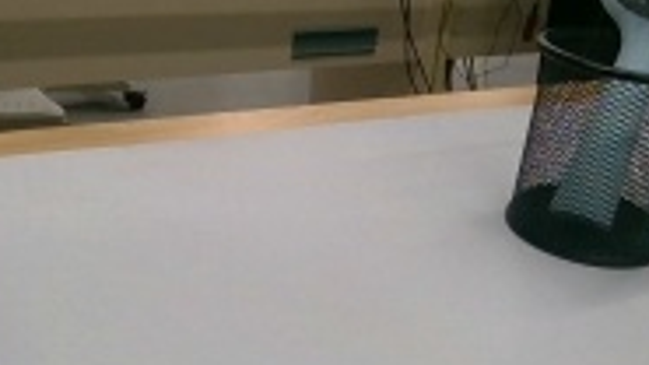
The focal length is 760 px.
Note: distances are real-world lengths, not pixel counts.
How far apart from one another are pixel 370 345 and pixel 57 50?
128.9 cm

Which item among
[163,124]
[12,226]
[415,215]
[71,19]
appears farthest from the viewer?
[71,19]

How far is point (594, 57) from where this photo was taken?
41.1 centimetres

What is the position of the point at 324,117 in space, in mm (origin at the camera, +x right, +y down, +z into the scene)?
(-2, -51, 607)

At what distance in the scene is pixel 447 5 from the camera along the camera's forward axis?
1.793m

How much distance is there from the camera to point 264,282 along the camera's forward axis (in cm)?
34.0

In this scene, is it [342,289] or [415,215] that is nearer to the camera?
[342,289]

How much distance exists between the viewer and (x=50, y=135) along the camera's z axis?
1.729 ft

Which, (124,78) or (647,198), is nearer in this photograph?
(647,198)

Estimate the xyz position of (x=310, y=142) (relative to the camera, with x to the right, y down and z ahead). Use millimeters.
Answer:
(-10, -26, 500)

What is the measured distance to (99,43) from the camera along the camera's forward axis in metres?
1.471

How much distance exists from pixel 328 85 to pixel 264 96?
0.334m

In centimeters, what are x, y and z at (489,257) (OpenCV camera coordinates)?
(8.0, 3.7, 38.1)

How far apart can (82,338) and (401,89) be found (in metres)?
1.603

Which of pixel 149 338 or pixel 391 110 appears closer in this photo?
pixel 149 338

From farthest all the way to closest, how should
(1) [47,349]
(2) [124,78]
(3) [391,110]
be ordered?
1. (2) [124,78]
2. (3) [391,110]
3. (1) [47,349]

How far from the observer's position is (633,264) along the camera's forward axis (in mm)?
385

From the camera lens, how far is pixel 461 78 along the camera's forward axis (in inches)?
74.90

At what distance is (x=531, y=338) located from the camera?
0.321 metres

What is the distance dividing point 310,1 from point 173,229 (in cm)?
133.0

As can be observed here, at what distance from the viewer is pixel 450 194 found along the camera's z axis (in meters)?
0.446

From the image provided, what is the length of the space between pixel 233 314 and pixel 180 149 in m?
0.182

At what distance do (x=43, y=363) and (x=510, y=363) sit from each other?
0.590ft
